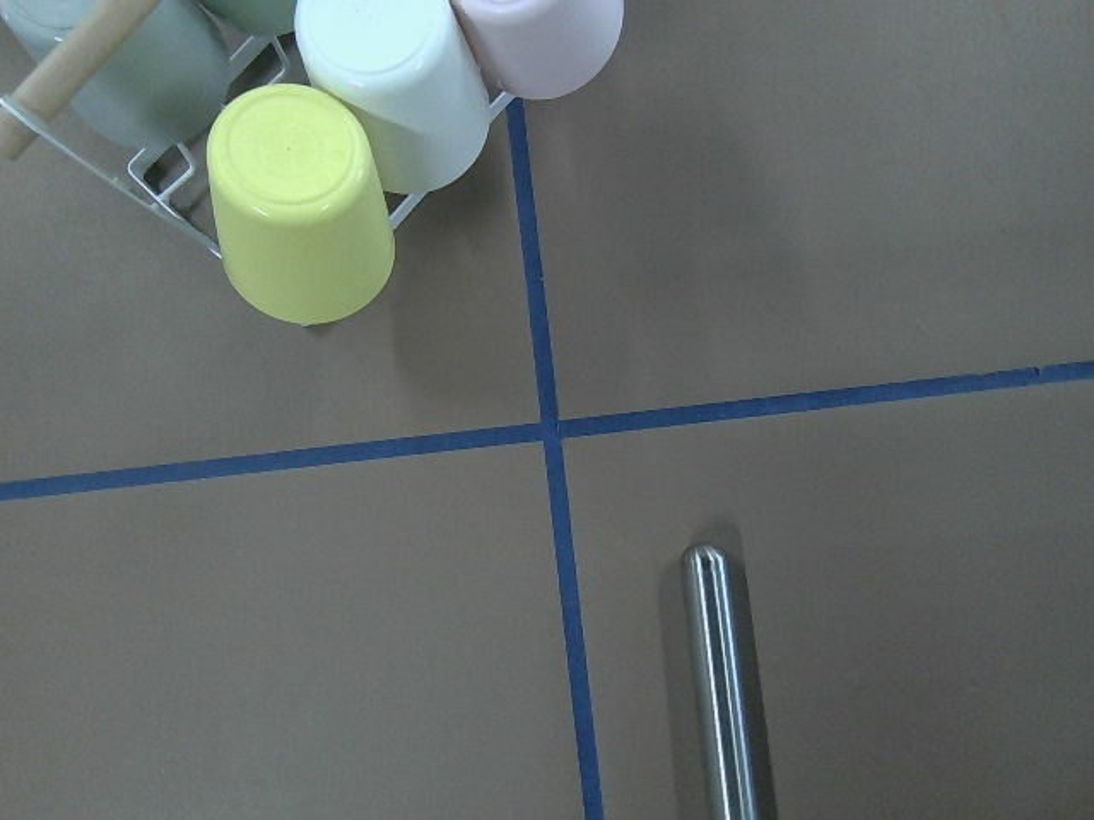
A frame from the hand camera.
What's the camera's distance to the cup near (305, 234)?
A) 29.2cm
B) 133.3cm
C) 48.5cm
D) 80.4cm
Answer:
A)
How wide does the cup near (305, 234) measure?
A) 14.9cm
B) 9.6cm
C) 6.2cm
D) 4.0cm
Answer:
C)
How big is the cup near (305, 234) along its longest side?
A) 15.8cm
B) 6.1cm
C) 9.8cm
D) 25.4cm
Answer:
C)
